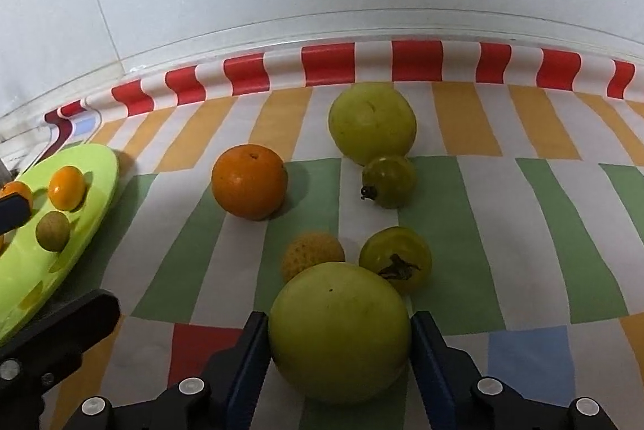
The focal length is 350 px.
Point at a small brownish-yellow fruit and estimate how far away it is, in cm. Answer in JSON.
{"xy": [311, 248], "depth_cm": 14.1}
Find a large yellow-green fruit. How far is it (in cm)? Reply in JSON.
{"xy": [339, 328], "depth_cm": 9.6}
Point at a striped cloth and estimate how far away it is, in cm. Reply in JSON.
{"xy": [605, 261], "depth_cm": 14.1}
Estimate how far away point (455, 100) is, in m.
0.25
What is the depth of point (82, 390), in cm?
12.3
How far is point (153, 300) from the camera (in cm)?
15.7
